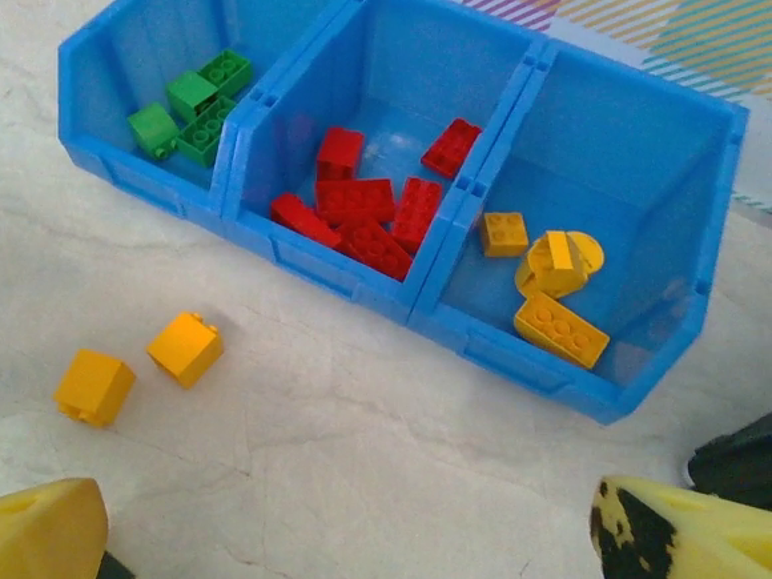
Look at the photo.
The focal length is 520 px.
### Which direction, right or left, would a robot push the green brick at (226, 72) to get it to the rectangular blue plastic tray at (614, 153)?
right

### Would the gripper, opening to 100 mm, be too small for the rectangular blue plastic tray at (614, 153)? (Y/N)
Y

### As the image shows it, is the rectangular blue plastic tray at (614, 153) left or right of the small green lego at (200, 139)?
right

